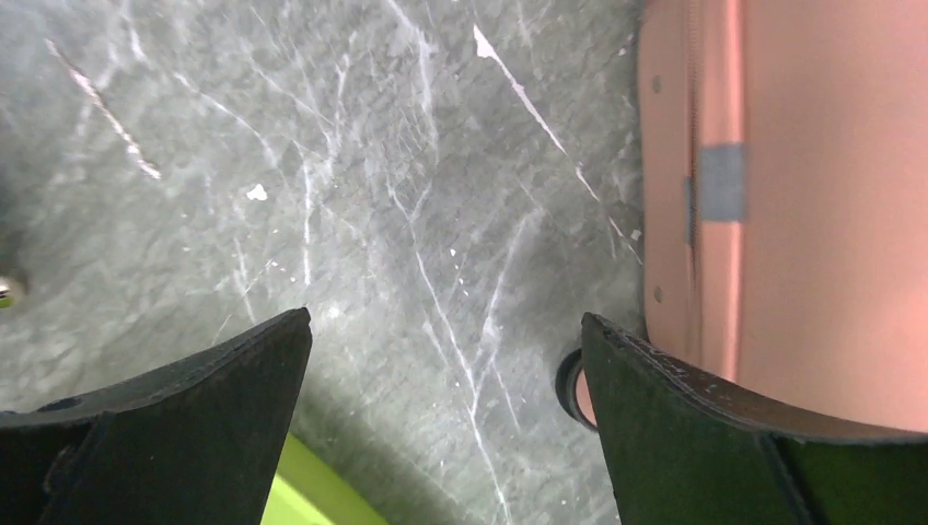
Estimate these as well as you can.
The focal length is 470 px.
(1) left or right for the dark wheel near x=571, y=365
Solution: Confirmed: right.
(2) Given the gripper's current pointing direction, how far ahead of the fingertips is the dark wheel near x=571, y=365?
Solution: 7.5 cm in the pointing direction.
